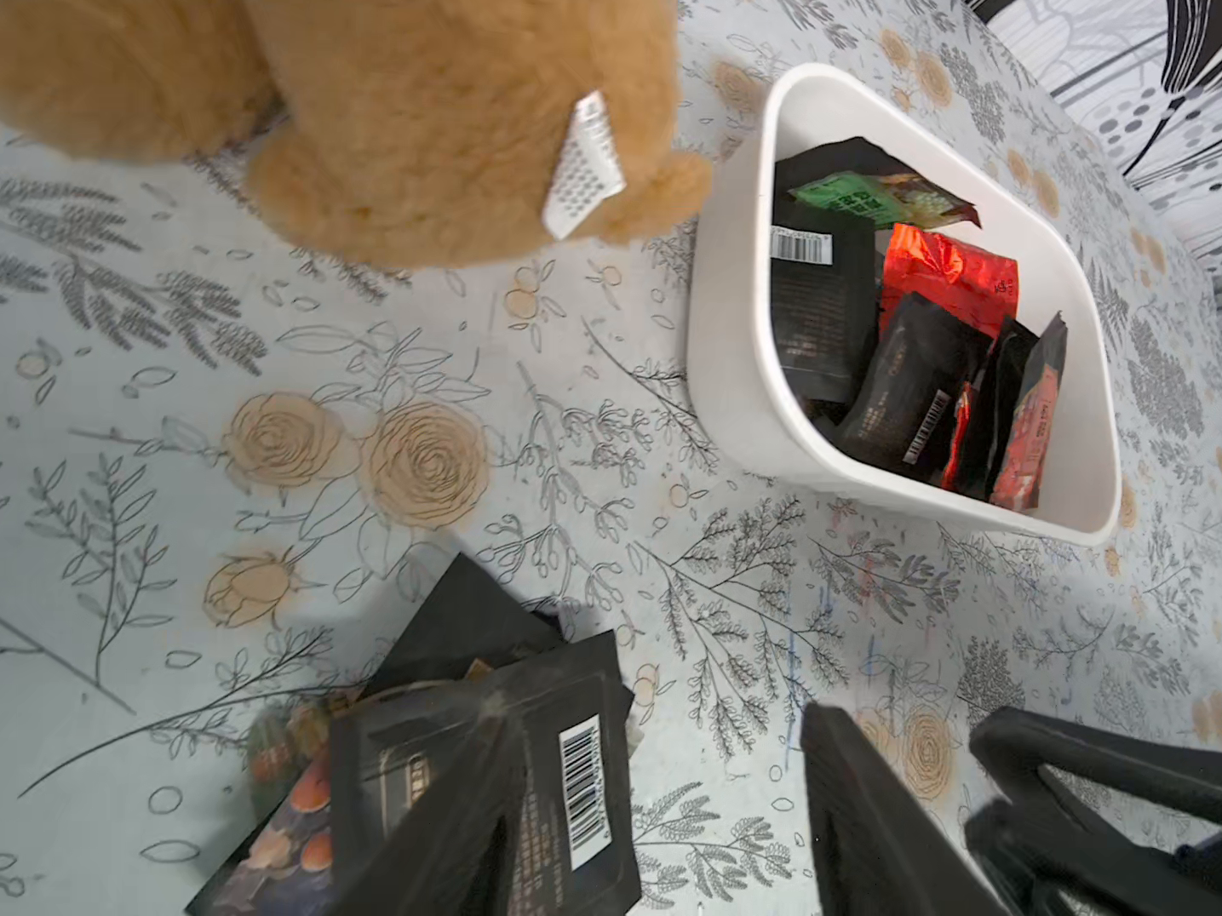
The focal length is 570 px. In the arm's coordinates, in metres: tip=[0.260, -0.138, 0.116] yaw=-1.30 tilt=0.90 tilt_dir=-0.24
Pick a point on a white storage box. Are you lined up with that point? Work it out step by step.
White storage box: pixel (727, 319)
Where the gripper would land, going straight down: (493, 674)
Error right in the image ≈ 0.068 m
Error up in the image ≈ 0.109 m
Image right, in the arm's axes = (cos(yaw), sin(yaw)) = (cos(-1.30), sin(-1.30)) = (0.267, -0.964)
Image up, in the arm's axes = (-sin(yaw), cos(yaw)) = (0.964, 0.267)
Move = error right · image right + error up · image up = 0.068 · (0.267, -0.964) + 0.109 · (0.964, 0.267) = (0.123, -0.036) m
Target = tip + move = (0.260, -0.138) + (0.123, -0.036) = (0.383, -0.174) m
Distance to move = √(0.123² + (-0.036)²) = 0.128 m
Lined up (within 0.02 m)? 0.128 ≥ 0.02, so no
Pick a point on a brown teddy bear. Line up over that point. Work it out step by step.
Brown teddy bear: pixel (357, 71)
Where the gripper would land, going straight down: (493, 674)
Error right in the image ≈ -0.057 m
Error up in the image ≈ 0.123 m
Image right, in the arm's axes = (cos(yaw), sin(yaw)) = (cos(-1.30), sin(-1.30)) = (0.267, -0.964)
Image up, in the arm's axes = (-sin(yaw), cos(yaw)) = (0.964, 0.267)
Move = error right · image right + error up · image up = -0.057 · (0.267, -0.964) + 0.123 · (0.964, 0.267) = (0.103, 0.088) m
Target = tip + move = (0.260, -0.138) + (0.103, 0.088) = (0.363, -0.050) m
Distance to move = √(0.103² + 0.088²) = 0.135 m
Lined up before the move (within 0.02 m)? 0.135 ≥ 0.02, so no
